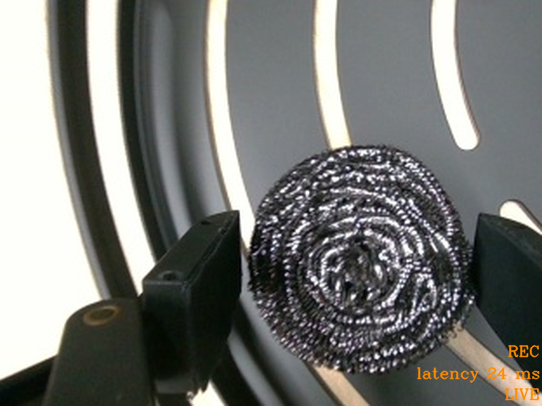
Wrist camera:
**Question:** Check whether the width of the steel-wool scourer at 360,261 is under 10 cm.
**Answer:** yes

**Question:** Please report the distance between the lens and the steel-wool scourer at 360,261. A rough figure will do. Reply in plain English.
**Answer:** Depth: 8 cm.

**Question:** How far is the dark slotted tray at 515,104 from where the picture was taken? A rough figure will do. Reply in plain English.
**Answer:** 12 cm.

